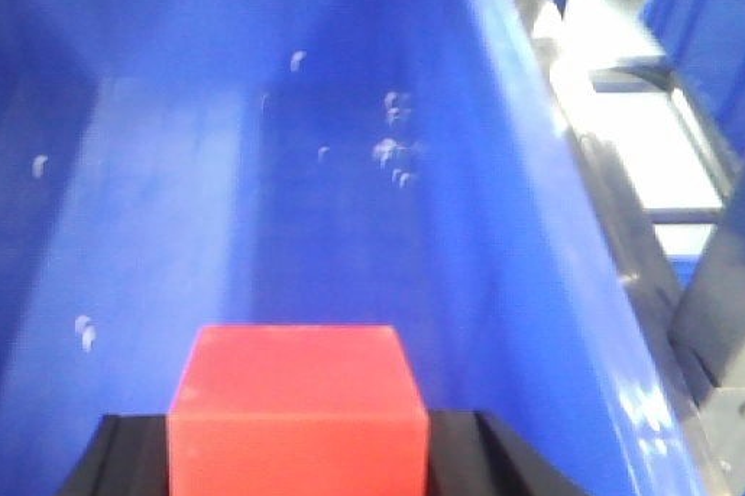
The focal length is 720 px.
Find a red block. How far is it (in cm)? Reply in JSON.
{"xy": [297, 422], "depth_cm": 9.2}
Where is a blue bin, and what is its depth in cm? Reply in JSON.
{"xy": [107, 151], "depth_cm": 52.4}
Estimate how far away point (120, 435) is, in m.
0.104
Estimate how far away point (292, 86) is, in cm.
57.4
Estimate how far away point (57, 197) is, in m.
0.492
